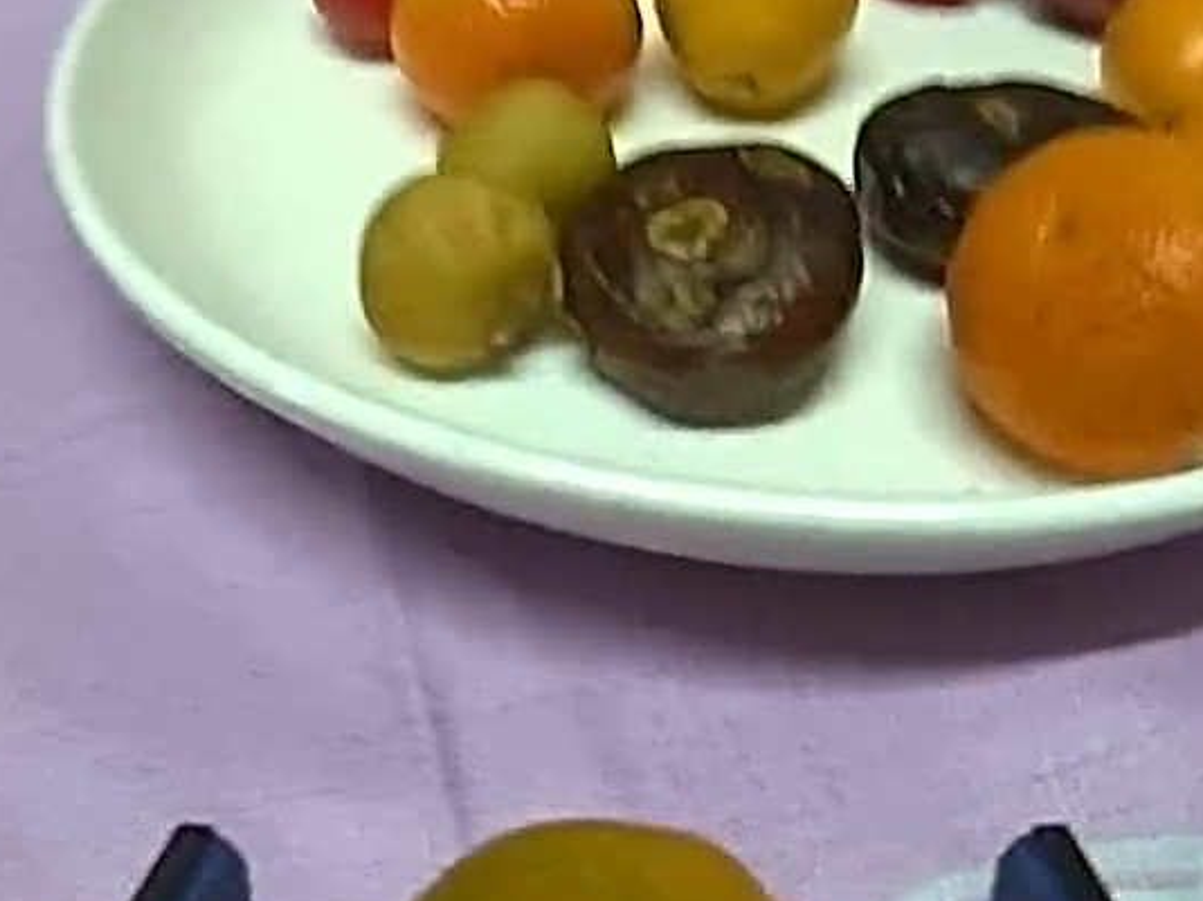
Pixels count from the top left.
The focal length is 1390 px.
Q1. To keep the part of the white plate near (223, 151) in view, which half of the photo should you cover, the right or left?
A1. right

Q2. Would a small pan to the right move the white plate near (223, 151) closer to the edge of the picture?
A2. yes

